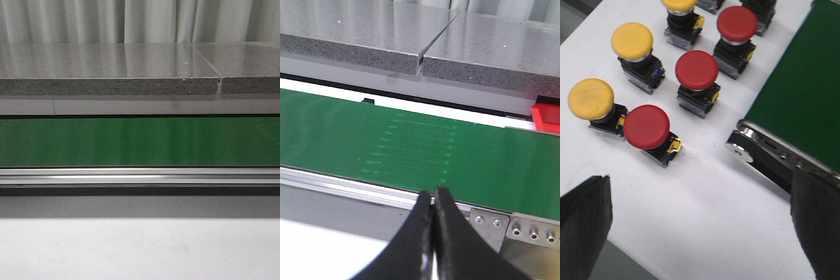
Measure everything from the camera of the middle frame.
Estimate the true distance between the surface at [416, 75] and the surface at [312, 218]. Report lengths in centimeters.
Approx. 32.1 centimeters
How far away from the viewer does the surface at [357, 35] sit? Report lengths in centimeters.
Approx. 58.6 centimeters
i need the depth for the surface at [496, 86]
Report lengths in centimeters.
Approx. 50.7 centimeters
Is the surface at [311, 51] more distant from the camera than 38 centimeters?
Yes
